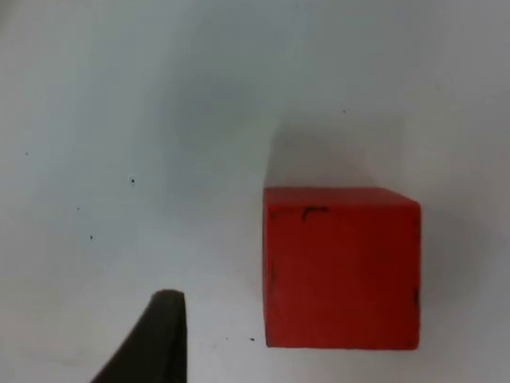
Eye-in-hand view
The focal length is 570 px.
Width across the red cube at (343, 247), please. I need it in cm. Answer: 5.0 cm
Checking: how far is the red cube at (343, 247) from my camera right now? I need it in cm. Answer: 18.7 cm
